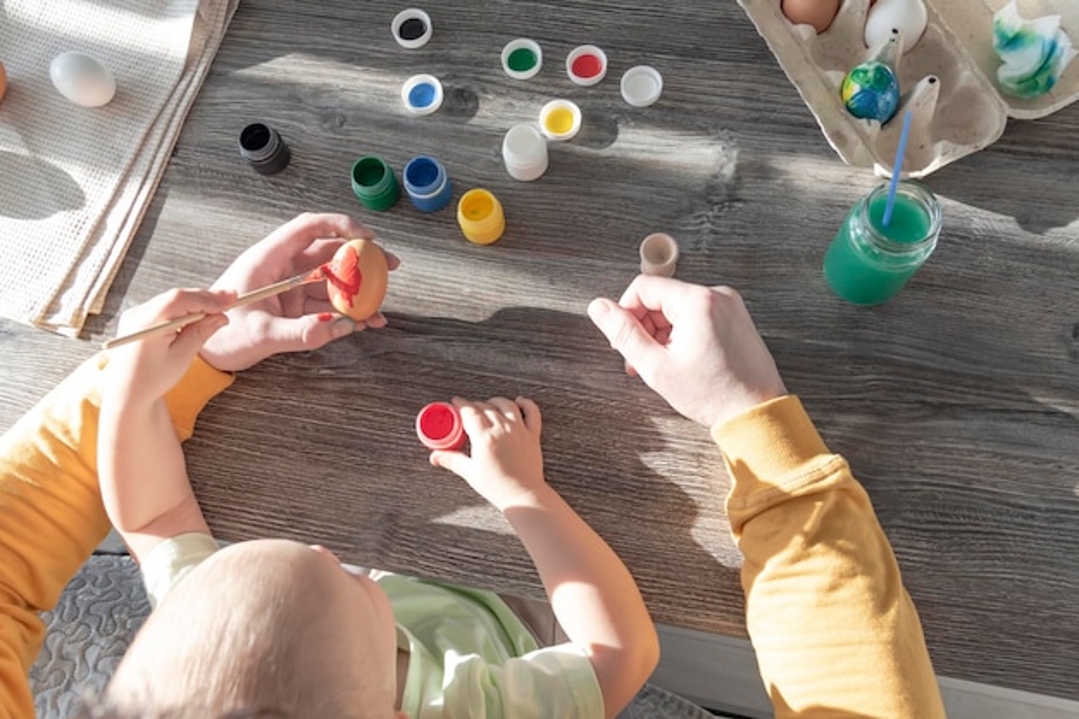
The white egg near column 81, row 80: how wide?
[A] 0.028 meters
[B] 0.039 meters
B
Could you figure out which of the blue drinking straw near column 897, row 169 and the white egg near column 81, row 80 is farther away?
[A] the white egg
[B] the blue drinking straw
A
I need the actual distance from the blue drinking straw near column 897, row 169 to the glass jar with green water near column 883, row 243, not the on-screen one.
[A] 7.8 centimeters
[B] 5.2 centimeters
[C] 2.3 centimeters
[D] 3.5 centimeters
B
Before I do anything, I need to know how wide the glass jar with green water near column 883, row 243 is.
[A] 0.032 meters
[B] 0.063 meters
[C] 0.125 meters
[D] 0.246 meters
B
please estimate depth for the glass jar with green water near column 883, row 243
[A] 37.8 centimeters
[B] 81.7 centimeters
B
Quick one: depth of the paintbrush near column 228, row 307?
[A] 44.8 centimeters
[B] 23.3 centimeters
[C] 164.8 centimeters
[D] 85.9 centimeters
D
